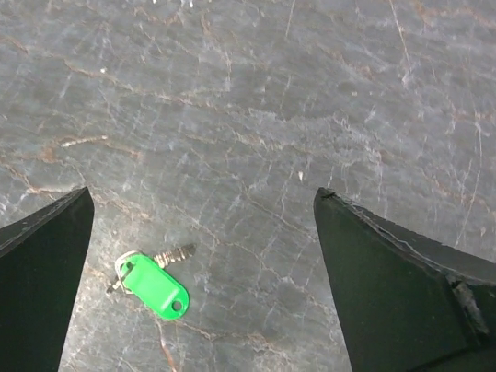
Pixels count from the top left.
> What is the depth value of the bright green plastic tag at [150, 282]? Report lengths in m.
0.249 m
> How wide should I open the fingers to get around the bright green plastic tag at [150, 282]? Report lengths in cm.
2.2 cm
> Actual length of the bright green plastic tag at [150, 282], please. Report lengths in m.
0.051 m
